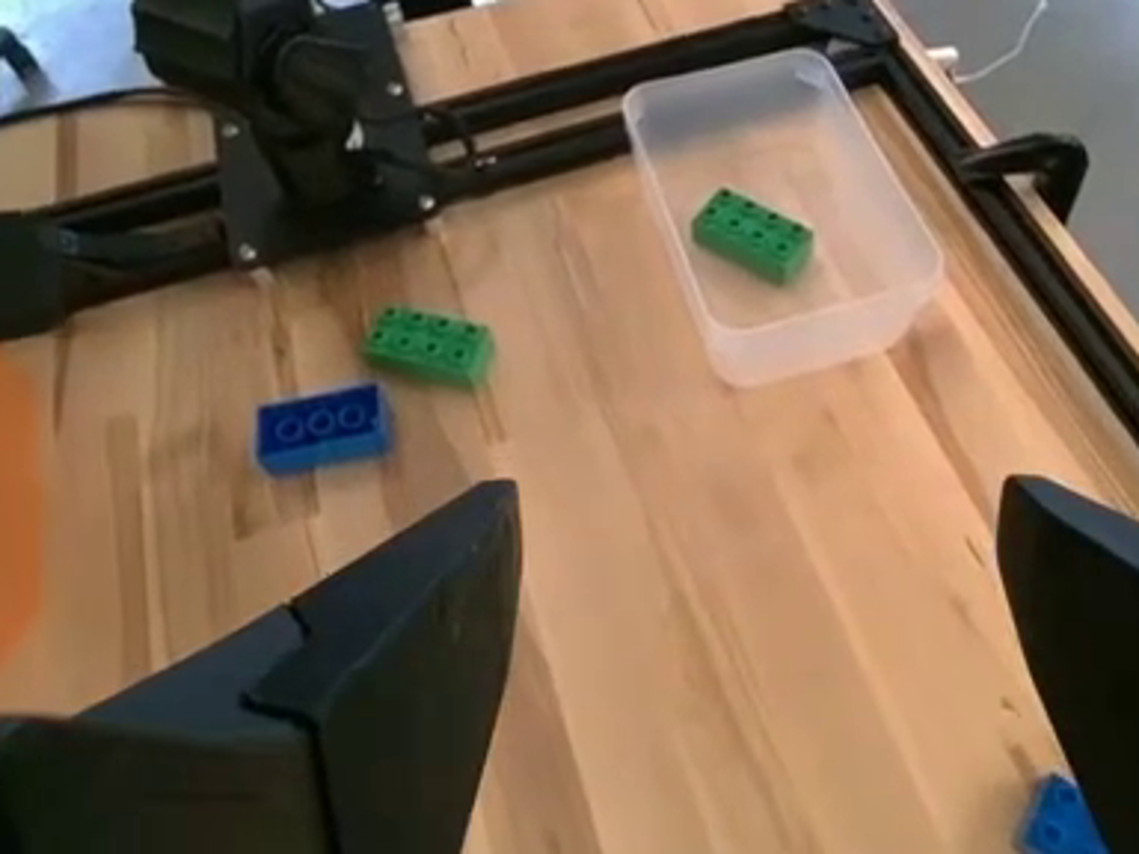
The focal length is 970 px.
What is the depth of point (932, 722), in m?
0.432
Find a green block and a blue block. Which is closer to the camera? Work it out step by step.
Green block: pixel (743, 232), depth ~ 56.3 cm
Blue block: pixel (321, 428), depth ~ 50.1 cm
Comparison: 50.1 < 56.3
Closer: blue block
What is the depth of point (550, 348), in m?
0.546
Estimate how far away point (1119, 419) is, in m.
0.514
